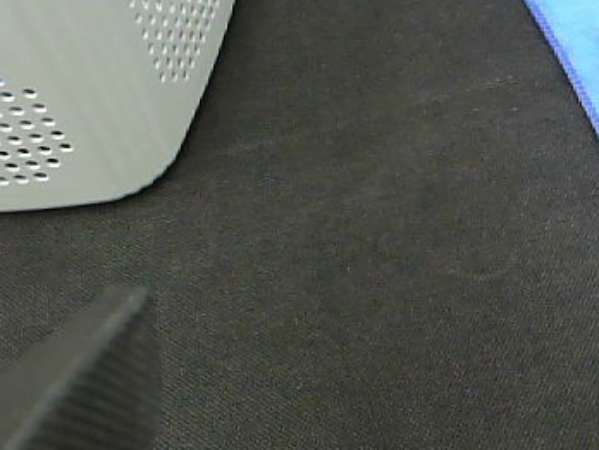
what is distance of the spot at pixel (575, 264) to the camera
Answer: It's roughly 15.7 inches from the lens.
Tell me the distance from the viewpoint to the spot at pixel (389, 109).
Answer: 18.6 inches.
Need to know if the spot at pixel (128, 23) is further from the camera than the spot at pixel (102, 380). Yes or no?
Answer: Yes
the depth at the spot at pixel (333, 292)?
Answer: Roughly 16.3 inches from the viewpoint.
What's the range from the camera to the spot at pixel (570, 83)?
Answer: Around 18.2 inches.
For this image, determine the depth of the spot at pixel (272, 81).
Answer: 19.6 inches or so.
